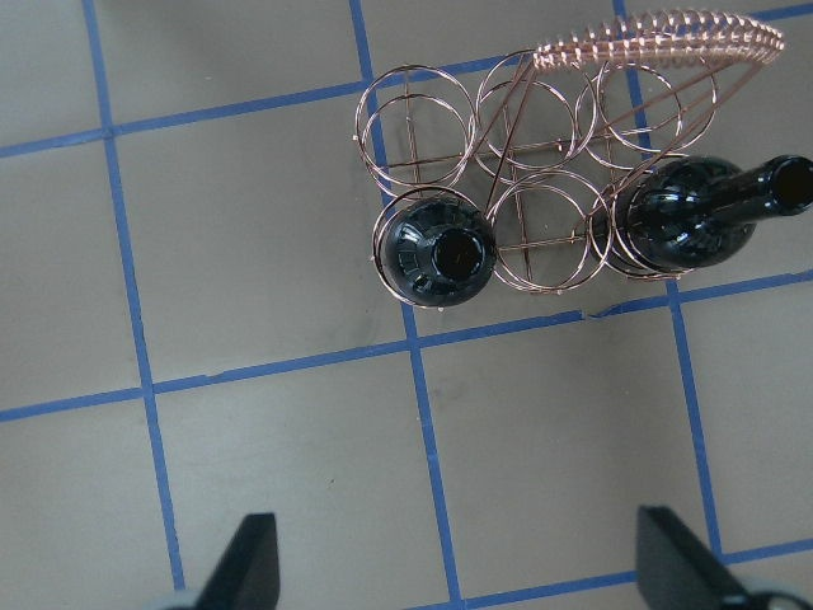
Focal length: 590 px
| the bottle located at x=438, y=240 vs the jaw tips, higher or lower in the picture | higher |
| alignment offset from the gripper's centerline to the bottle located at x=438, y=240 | right 0.2 cm, up 7.4 cm |
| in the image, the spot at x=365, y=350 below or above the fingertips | above |
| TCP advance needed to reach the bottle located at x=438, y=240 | 12.6 cm |
